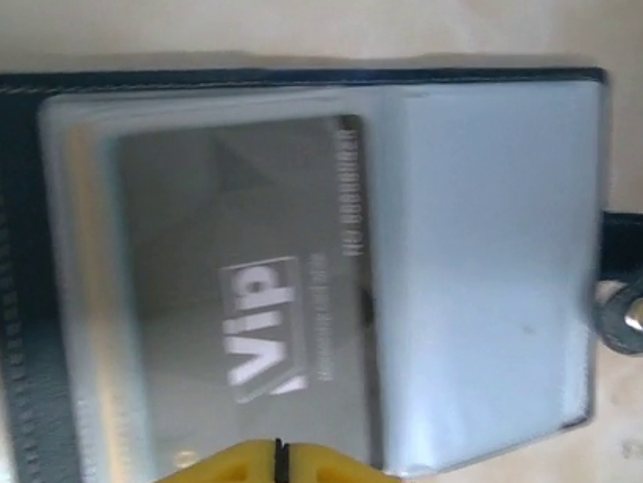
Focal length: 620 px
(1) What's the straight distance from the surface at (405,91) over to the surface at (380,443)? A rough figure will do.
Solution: 8 centimeters or so.
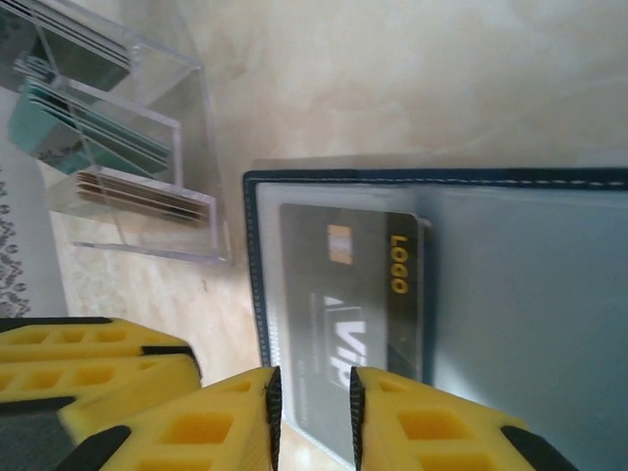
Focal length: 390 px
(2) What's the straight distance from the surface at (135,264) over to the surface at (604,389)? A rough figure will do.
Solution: 29 centimeters or so.
